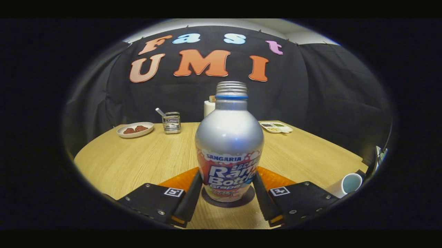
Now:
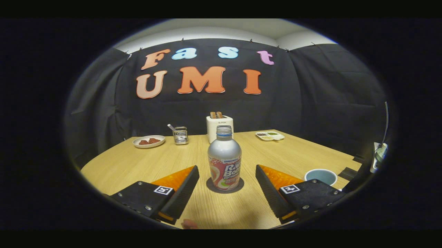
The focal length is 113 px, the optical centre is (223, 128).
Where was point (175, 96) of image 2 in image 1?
[170, 79]
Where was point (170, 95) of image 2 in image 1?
[165, 78]
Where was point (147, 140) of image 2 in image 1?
[134, 127]
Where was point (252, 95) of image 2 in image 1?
[257, 81]
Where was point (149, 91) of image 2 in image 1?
[143, 74]
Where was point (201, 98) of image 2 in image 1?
[199, 82]
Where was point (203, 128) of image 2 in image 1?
[200, 115]
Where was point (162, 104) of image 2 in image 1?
[155, 88]
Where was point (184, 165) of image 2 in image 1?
[173, 158]
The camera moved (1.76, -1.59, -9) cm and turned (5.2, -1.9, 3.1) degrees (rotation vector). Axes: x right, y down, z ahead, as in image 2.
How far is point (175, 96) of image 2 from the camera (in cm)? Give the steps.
Match in image 1: (170, 79)
Lens distortion: too large to triangulate
Depth by eye ≈ 67.1 cm
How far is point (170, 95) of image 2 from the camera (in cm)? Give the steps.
Match in image 1: (165, 78)
Lens distortion: too large to triangulate
Depth by eye ≈ 66.5 cm
